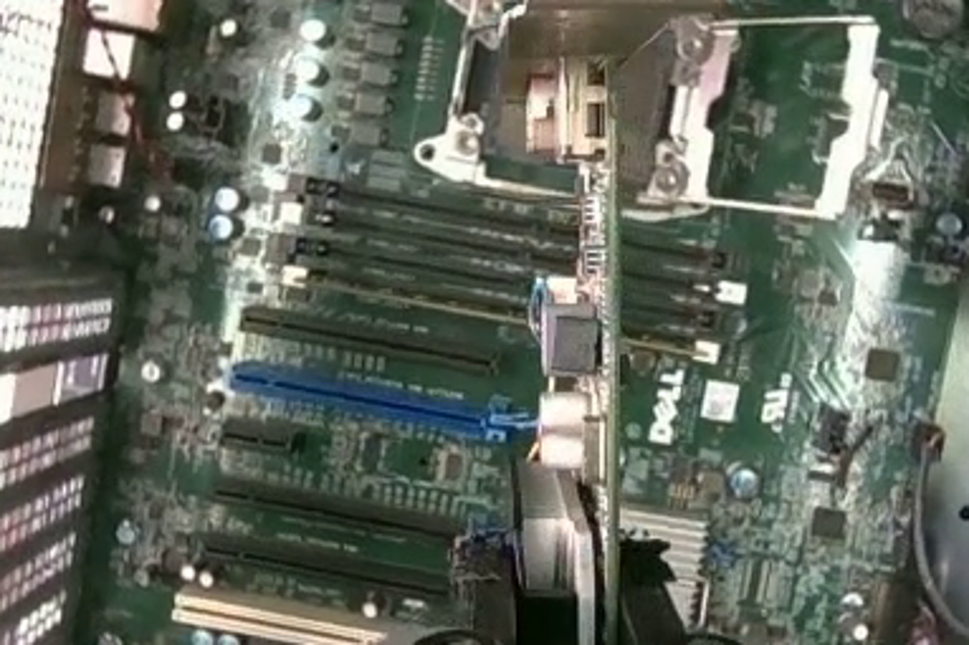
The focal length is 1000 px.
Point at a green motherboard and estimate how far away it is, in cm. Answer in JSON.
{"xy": [289, 231], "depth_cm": 34.5}
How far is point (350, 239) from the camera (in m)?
0.345
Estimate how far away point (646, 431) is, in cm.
34.8
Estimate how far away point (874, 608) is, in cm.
34.8
